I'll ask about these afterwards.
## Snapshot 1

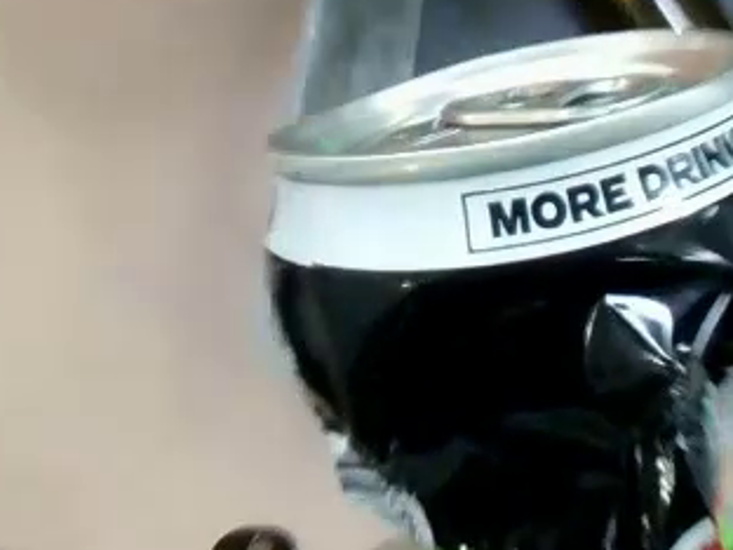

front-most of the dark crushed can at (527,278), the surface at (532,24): the dark crushed can at (527,278)
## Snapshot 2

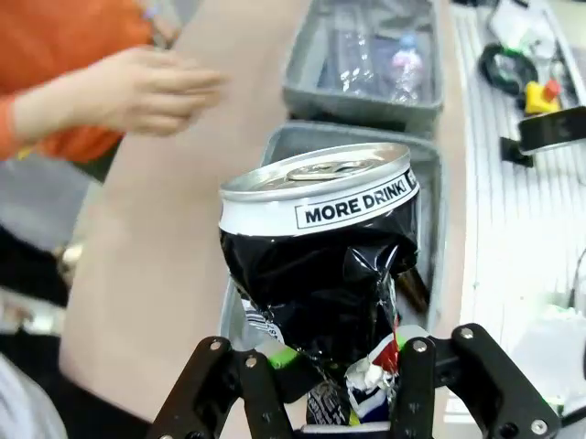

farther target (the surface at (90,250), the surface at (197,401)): the surface at (90,250)
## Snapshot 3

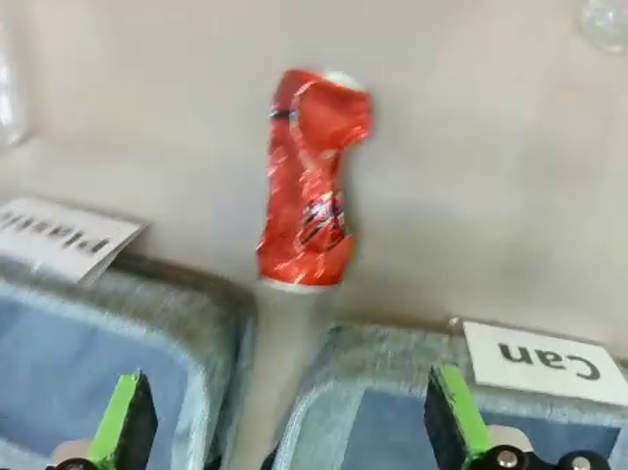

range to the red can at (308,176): 28.4 cm
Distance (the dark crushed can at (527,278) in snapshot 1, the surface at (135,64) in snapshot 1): 37.6 cm
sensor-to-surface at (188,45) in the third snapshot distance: 32.4 cm
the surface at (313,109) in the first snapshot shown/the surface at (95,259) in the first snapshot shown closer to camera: the surface at (313,109) in the first snapshot shown
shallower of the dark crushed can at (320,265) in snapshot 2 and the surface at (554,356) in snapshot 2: the dark crushed can at (320,265) in snapshot 2
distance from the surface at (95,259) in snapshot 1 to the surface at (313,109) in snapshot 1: 15.6 cm
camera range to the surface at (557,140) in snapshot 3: 30.3 cm
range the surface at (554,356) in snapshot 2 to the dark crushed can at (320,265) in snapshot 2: 54.9 cm
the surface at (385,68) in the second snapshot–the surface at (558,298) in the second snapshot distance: 52.4 cm
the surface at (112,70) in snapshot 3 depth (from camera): 33.2 cm
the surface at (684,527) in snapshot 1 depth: 9.8 cm
